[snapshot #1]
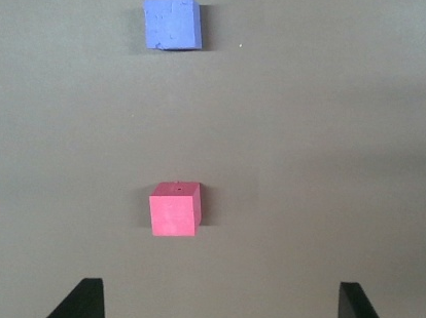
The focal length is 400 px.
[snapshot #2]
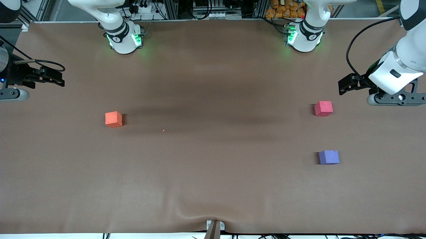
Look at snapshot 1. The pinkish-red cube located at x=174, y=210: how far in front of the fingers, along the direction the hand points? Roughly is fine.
0.37 m in the pointing direction.
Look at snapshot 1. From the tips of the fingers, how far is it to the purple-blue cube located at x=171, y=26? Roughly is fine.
0.40 m from the fingertips.
